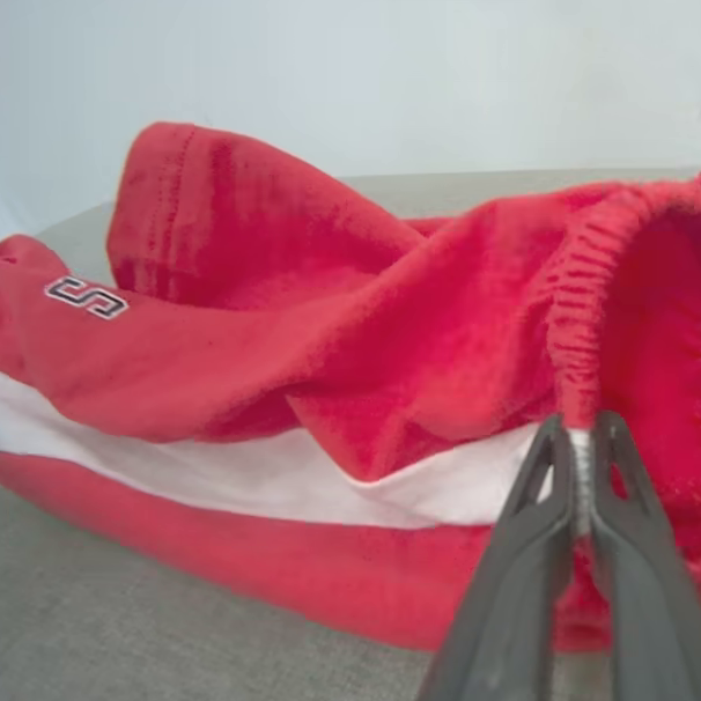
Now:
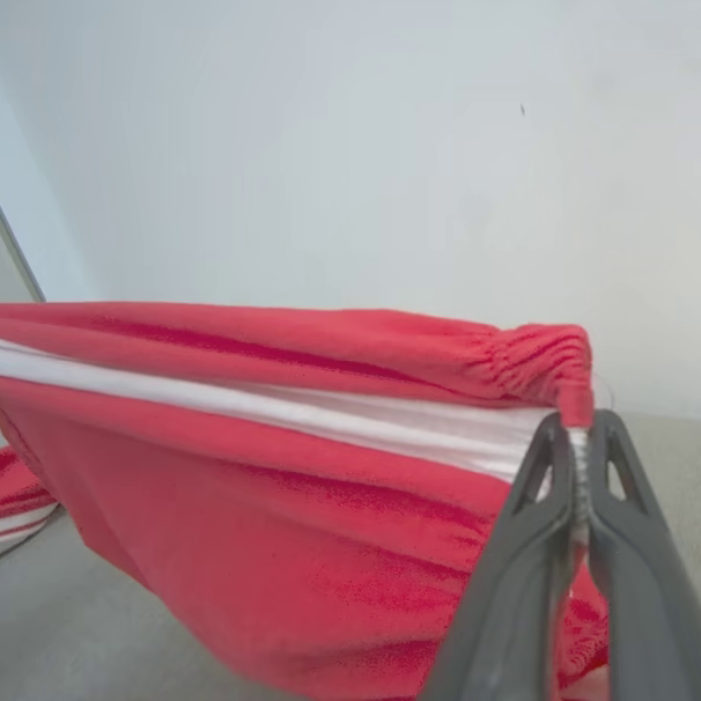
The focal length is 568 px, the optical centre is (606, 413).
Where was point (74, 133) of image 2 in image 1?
out of view
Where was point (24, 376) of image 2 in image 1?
moved
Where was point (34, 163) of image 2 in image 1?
out of view
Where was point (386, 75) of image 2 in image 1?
out of view
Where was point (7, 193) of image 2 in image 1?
out of view
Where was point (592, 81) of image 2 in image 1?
out of view
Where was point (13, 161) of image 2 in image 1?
out of view
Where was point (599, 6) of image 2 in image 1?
out of view
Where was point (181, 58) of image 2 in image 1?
out of view
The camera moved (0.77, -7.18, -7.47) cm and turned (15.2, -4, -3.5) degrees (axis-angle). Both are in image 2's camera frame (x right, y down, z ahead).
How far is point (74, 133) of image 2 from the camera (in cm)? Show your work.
Match in image 1: out of view, so can't triangulate
Depth by eye ≈ 83.0 cm
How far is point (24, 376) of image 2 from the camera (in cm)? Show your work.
Match in image 1: it moved, so can't triangulate
Depth by eye ≈ 17.9 cm
